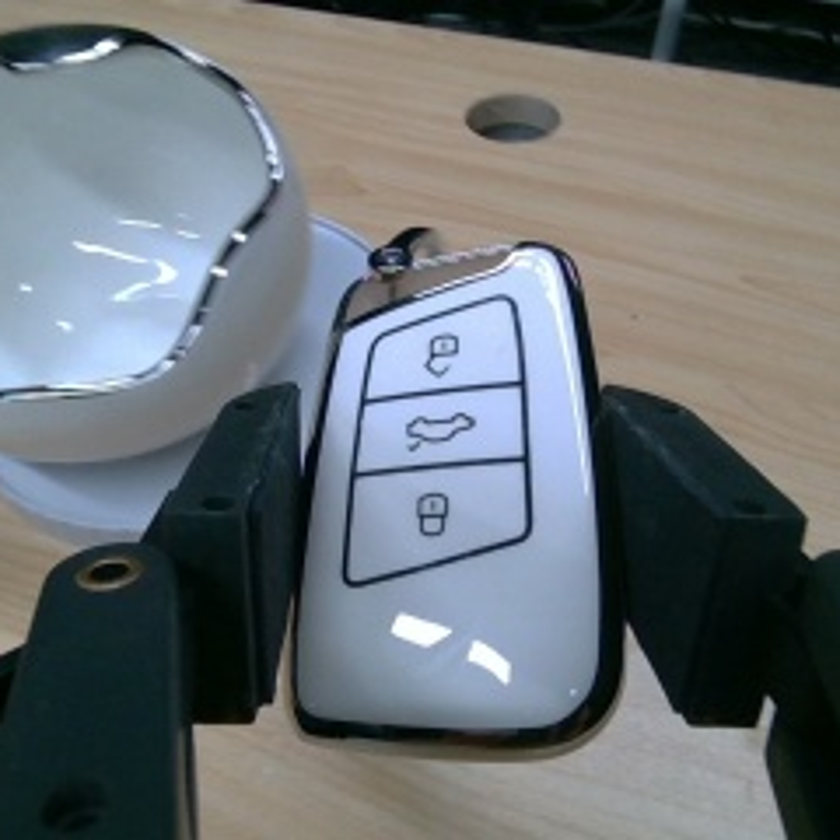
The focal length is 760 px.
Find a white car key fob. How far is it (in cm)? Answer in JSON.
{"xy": [456, 617], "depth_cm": 9.0}
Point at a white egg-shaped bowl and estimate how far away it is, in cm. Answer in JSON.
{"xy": [64, 239], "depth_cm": 27.0}
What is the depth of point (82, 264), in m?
0.265
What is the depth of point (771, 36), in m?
1.704
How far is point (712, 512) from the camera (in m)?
0.073
